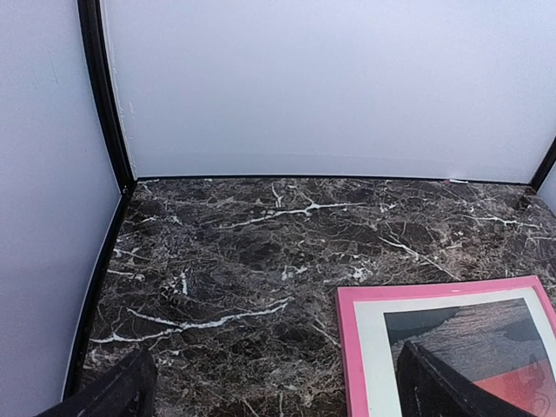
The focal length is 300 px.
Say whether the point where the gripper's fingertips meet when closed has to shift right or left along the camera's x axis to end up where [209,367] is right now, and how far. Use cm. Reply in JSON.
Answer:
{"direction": "left", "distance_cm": 7.7}

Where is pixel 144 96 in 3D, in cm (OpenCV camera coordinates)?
(-23.6, -21.1, 49.8)

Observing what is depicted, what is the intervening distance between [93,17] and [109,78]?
122 mm

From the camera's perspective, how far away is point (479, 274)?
0.444 m

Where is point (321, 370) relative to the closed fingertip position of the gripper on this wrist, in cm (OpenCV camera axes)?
(6.0, 14.5, 23.8)

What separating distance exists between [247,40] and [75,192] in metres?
0.379

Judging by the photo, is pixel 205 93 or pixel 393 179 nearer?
pixel 205 93

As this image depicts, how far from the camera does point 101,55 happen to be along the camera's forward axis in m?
0.412

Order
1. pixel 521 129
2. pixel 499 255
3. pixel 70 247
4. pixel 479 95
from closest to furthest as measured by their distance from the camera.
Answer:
pixel 70 247 < pixel 499 255 < pixel 479 95 < pixel 521 129

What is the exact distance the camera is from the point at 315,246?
48.1cm

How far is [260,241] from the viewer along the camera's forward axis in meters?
0.482

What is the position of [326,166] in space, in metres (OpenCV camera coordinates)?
(0.121, -0.094, 0.635)

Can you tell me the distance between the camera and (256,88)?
509mm

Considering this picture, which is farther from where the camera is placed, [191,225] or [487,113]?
[487,113]

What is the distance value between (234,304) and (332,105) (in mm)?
399

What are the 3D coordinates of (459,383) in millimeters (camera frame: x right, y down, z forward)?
(51, 47, 60)

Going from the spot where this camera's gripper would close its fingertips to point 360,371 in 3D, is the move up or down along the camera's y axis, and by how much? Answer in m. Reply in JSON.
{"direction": "down", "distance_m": 0.142}

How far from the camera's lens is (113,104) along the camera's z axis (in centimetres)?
48.8

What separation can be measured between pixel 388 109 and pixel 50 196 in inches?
24.24

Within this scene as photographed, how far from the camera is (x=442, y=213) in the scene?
560 millimetres

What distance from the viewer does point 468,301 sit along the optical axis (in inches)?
15.35

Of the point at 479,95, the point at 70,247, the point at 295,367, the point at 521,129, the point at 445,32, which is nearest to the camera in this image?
the point at 295,367

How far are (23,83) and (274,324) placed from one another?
45.5 cm

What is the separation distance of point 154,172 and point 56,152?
266 mm

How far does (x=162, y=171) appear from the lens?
0.612 meters

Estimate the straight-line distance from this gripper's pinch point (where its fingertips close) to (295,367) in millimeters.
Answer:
280
